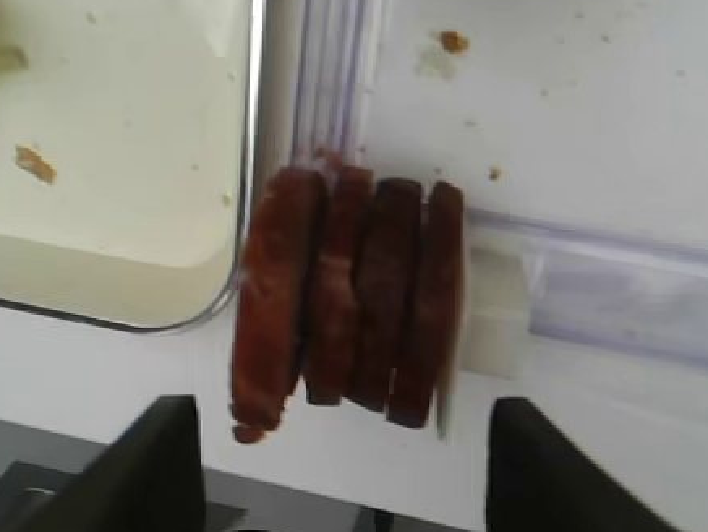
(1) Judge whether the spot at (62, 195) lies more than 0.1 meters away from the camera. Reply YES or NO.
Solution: YES.
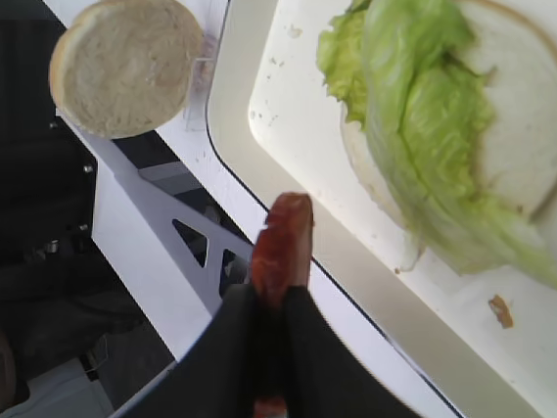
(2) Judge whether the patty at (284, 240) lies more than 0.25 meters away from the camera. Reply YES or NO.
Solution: NO.
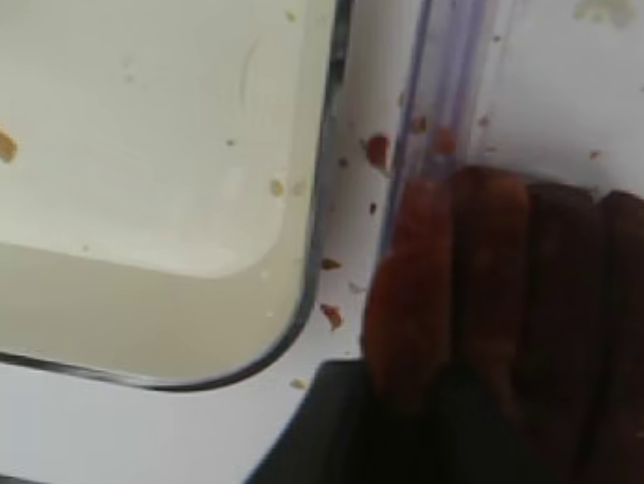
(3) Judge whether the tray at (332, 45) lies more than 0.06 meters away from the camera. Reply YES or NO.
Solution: YES.
